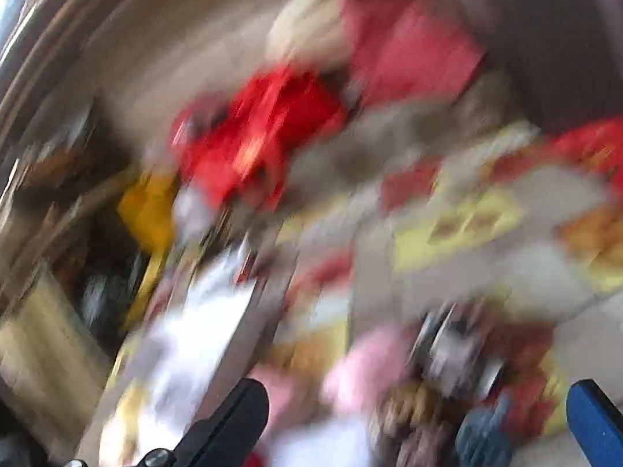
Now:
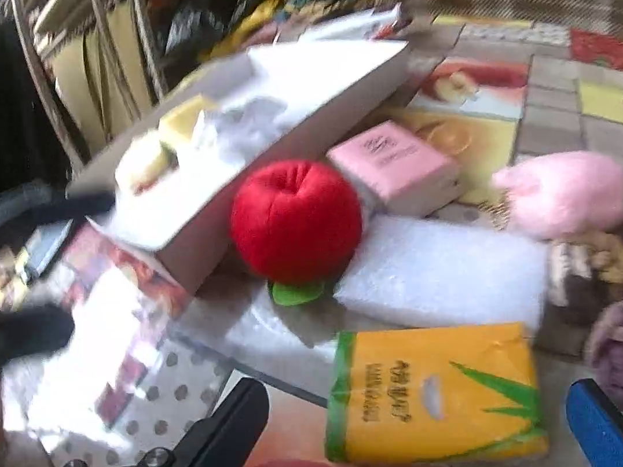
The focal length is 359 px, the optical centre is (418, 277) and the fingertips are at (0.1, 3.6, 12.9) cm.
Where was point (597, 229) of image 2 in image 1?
[395, 388]
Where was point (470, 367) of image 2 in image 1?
out of view
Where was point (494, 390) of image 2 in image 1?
out of view
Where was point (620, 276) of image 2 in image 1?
[418, 416]
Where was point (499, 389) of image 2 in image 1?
out of view
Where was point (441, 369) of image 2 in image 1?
out of view
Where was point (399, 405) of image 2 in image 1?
out of view
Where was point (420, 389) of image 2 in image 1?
out of view
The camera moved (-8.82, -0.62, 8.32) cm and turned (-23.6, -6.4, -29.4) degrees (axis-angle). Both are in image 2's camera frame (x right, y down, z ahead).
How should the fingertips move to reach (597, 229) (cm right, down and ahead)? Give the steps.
In image 1: (395, 388)
Lens distortion: too large to triangulate
Depth by eye ≈ 15.6 cm
Right of the camera ≈ 8.6 cm
Down from the camera ≈ -2.3 cm
From the fingertips = (right, down, depth) - fingertips = (8.6, -2.3, 15.6) - (0.1, 3.6, 12.9) = (8.5, -5.9, 2.7) cm
Would closing now pinch that exact spot? no
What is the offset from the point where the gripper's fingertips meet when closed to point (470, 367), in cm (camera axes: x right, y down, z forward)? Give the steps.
In image 1: out of view, so can't triangulate
Depth by eye ≈ 11.7 cm
Right of the camera = (x - centre x) * depth / focal length = (470 - 418) * 11.7 / 359 = 1.7 cm
Down from the camera = (y - centre y) * depth / focal length = (367 - 277) * 11.7 / 359 = 2.9 cm
From the fingertips = (right, down, depth) - fingertips = (1.7, 2.9, 11.7) - (0.1, 3.6, 12.9) = (1.6, -0.7, -1.2) cm
Would closing now pinch that exact spot? yes
